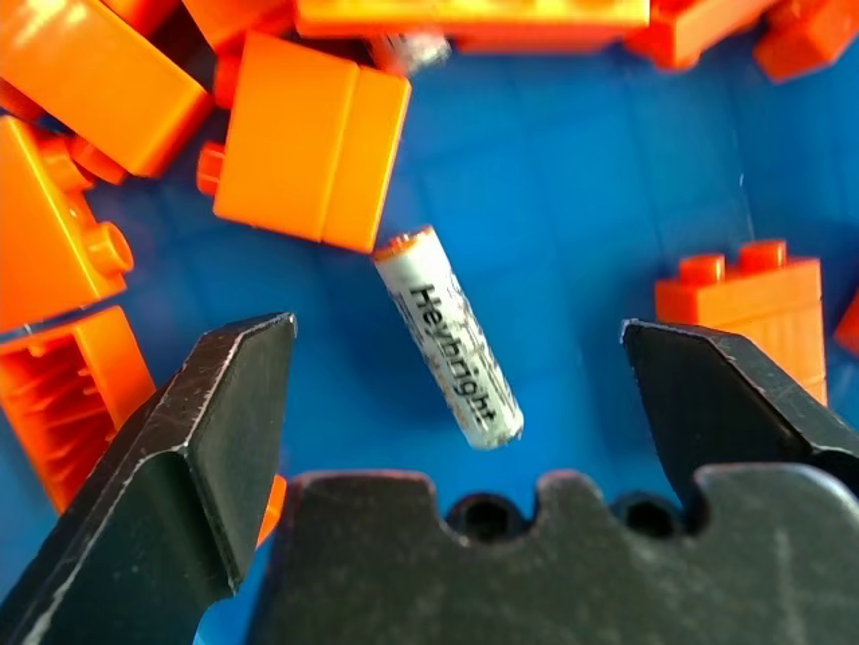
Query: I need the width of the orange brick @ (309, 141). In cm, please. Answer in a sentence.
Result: I'd say 3.0cm.
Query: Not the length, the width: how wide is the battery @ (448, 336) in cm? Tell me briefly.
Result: Something like 1.4cm.
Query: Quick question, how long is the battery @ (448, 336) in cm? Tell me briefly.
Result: Estimated 5.1cm.
